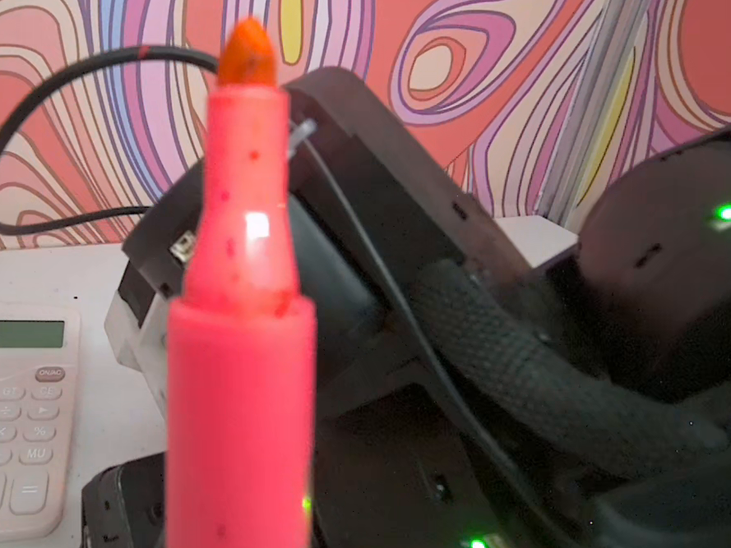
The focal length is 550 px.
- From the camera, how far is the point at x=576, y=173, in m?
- Around 0.887 m
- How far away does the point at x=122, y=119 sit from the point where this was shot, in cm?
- Around 52.0 cm
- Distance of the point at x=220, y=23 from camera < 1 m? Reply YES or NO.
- YES
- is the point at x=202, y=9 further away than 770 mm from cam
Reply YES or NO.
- NO
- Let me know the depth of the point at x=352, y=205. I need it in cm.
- Around 11.4 cm
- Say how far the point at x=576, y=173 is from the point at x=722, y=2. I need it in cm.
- Around 24.2 cm
